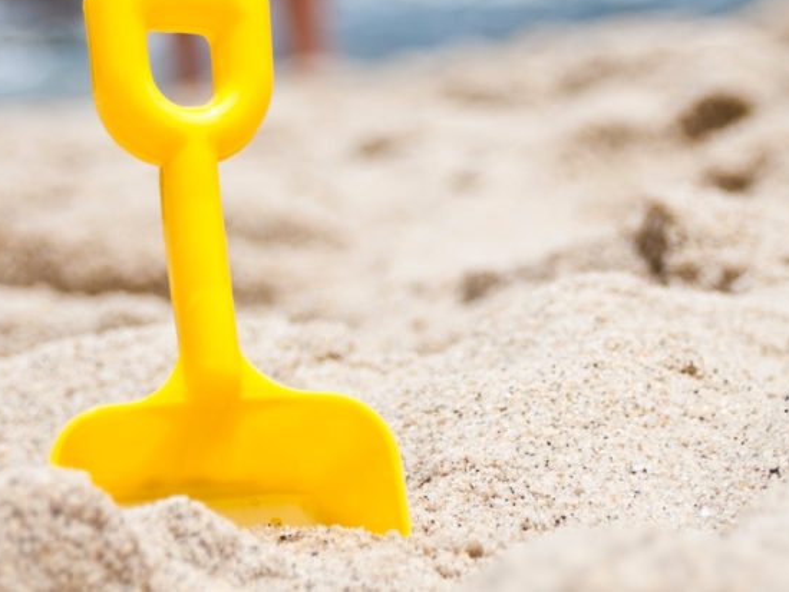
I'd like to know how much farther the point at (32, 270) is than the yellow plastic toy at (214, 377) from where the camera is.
About 285 mm

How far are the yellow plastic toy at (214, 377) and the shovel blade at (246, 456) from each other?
About 29 mm

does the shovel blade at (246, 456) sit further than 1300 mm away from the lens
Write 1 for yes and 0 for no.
0

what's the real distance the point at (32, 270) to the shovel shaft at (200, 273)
About 301 mm

